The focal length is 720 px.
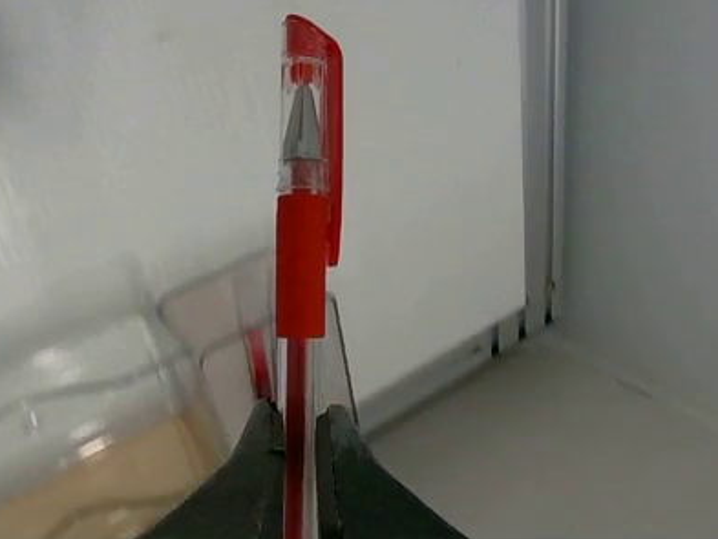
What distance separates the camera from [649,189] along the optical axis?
20.04 inches

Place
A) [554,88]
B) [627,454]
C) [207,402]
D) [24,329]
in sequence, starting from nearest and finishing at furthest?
[24,329]
[207,402]
[554,88]
[627,454]

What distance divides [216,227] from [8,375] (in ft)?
0.421

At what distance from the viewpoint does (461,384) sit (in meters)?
0.607

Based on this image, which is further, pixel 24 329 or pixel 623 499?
pixel 623 499

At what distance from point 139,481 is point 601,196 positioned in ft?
1.246

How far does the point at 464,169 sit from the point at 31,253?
265 mm

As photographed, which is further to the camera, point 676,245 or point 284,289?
point 676,245

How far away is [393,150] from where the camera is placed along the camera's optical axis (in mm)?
427

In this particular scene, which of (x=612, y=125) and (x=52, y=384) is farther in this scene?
(x=612, y=125)

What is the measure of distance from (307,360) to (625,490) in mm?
449

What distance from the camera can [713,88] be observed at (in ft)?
1.451

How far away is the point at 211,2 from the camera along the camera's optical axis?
13.06 inches

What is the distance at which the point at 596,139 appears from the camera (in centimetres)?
52.5

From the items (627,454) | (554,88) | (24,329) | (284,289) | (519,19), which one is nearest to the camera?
(284,289)

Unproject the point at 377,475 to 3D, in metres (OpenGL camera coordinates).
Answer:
(0.003, -0.030, -0.102)

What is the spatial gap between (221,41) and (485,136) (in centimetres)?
19.0

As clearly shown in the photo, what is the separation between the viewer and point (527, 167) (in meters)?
0.512

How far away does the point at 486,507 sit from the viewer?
518 mm

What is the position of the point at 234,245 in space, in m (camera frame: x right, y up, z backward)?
(-0.068, 0.013, -0.391)

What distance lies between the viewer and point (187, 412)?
0.410m

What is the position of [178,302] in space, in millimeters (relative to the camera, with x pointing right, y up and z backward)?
(-97, -18, -379)

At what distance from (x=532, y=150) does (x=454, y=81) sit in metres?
0.106
